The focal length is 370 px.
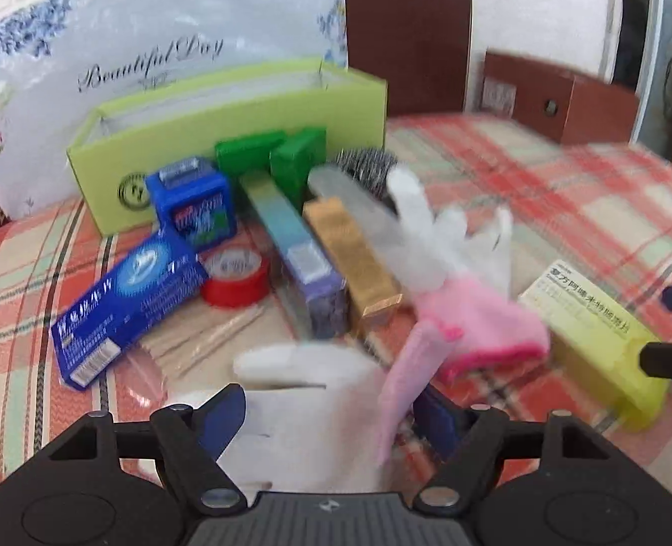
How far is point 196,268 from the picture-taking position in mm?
201

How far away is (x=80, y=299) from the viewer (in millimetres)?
199

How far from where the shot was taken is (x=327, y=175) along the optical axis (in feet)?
0.896

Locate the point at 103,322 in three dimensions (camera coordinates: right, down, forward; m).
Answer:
(-0.134, 0.026, 0.182)

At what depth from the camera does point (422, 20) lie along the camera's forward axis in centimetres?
42.8

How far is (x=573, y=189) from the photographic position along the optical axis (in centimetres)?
36.7

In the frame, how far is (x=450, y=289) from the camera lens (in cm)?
20.5

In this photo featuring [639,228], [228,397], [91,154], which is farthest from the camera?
[639,228]

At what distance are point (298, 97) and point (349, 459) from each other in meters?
0.266

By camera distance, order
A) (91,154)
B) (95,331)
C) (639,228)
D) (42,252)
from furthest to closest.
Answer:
(639,228)
(42,252)
(91,154)
(95,331)

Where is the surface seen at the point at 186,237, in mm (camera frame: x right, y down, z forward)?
(-107, -27, 252)

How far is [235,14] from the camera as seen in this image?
33.9 centimetres

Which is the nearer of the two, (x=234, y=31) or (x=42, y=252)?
(x=42, y=252)

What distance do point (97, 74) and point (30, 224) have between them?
186 millimetres

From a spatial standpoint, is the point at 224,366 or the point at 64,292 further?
the point at 64,292

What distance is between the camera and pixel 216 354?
200 mm

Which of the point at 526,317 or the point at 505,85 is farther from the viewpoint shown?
the point at 505,85

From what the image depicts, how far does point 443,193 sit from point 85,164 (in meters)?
0.316

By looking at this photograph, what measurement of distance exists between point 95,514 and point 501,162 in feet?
1.517

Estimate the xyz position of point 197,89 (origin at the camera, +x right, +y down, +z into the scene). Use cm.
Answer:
(-15.7, -21.4, 37.1)

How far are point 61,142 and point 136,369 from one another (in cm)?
32.7

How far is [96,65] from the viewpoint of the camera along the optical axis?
30.2 centimetres

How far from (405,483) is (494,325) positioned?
0.095m
